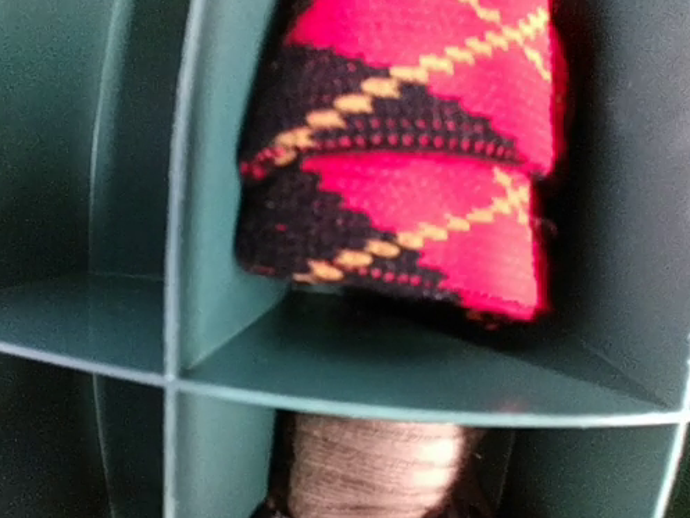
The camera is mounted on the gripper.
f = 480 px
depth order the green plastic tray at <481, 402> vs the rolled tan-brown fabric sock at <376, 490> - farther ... the rolled tan-brown fabric sock
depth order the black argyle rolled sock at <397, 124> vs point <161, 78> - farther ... point <161, 78>
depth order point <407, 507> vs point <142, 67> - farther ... point <142, 67>
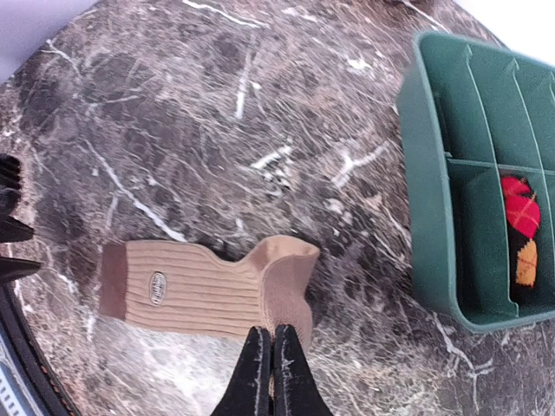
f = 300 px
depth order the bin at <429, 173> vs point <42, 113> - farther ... point <42, 113>
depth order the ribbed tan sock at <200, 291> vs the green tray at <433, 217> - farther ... the ribbed tan sock
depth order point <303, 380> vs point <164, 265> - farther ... point <164, 265>
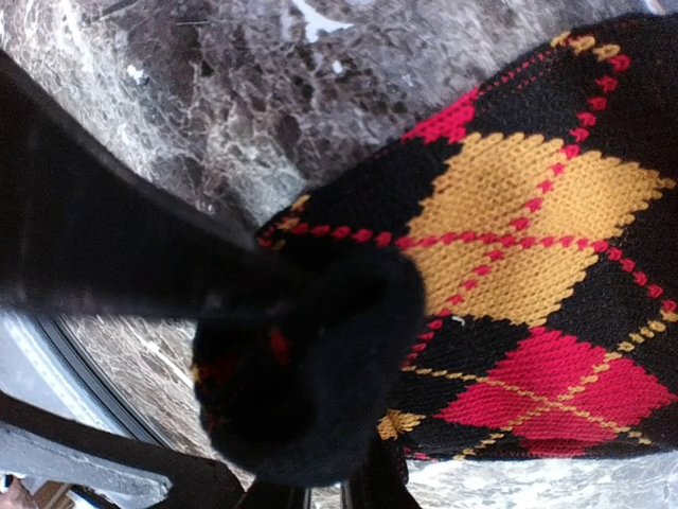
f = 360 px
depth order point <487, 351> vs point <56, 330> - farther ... point <56, 330>
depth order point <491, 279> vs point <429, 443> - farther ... point <429, 443>
